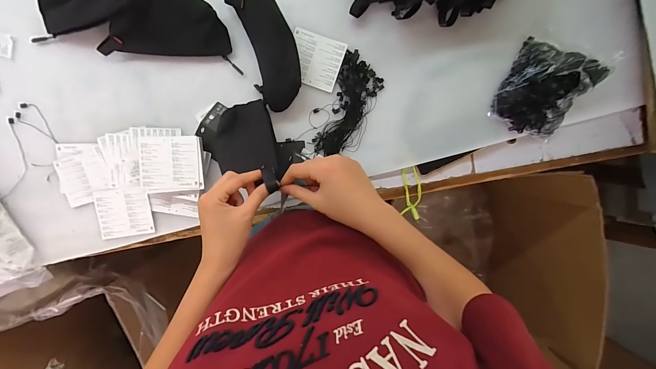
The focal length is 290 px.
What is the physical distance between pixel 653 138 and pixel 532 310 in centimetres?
67.1

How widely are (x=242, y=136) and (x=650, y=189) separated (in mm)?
946

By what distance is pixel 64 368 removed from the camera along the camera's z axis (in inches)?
34.83

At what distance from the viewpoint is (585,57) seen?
1.534ft

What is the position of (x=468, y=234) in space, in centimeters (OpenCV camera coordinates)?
(55.1, 19.4, 112.3)

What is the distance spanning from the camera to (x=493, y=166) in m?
0.544

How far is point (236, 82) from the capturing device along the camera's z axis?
51.8 centimetres

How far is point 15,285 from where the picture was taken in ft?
1.734

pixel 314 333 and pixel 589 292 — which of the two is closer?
pixel 314 333

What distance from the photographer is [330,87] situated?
522mm

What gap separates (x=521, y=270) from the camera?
956 mm

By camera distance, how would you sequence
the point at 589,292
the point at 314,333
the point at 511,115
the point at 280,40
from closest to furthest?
the point at 314,333 < the point at 280,40 < the point at 511,115 < the point at 589,292

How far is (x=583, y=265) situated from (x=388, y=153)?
0.648m

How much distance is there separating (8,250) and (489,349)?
29.15 inches

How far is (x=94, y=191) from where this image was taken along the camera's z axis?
516 millimetres

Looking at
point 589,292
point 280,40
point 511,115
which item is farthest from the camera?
point 589,292

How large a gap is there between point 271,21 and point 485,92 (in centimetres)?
39.1

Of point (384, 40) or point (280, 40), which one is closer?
point (280, 40)

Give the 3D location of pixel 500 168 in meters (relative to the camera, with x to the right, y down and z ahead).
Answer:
(0.329, -0.031, 0.547)

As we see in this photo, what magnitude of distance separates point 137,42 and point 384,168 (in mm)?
478

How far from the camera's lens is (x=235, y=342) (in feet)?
0.733

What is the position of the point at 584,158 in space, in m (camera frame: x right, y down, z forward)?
(0.475, -0.049, 0.531)

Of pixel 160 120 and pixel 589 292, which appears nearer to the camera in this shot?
pixel 160 120
